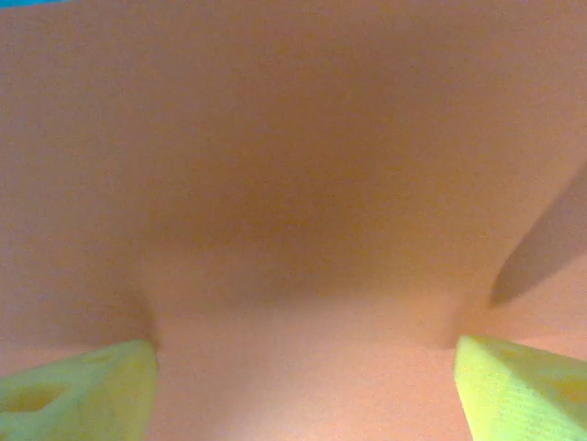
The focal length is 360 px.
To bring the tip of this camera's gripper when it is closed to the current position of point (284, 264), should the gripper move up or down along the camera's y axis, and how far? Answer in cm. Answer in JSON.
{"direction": "up", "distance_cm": 2.4}

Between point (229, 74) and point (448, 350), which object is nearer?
point (229, 74)

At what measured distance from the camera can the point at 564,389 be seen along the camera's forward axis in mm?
68

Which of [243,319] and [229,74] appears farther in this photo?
[243,319]

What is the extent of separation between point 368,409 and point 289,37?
104 mm

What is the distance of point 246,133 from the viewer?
7.6 centimetres

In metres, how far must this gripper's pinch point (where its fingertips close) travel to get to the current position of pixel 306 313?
0.01

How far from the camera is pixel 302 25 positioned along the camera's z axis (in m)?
0.07

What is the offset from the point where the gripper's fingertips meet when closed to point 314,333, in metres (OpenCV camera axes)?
(0.003, -0.004, 0.005)

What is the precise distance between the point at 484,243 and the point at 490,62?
40 mm

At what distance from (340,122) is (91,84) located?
0.05m

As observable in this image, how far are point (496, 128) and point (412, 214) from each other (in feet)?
0.08

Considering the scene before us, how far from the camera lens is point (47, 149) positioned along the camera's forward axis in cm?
7.7

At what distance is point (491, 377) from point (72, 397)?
0.272 ft

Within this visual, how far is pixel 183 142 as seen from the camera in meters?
0.08

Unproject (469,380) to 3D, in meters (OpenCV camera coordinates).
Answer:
(0.041, 0.039, 0.086)

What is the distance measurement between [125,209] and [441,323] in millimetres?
85

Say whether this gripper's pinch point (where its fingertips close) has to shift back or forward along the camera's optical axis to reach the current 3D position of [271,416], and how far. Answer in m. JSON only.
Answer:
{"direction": "forward", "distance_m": 0.018}

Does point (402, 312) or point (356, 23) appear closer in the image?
point (356, 23)

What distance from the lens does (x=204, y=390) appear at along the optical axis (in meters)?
0.11

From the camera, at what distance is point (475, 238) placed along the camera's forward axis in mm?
85

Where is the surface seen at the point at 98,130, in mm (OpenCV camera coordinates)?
(-42, -19, 76)

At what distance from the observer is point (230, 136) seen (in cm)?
7.6

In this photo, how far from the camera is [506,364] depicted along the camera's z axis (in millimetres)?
72

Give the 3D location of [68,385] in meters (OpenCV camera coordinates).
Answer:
(-0.045, 0.032, 0.070)
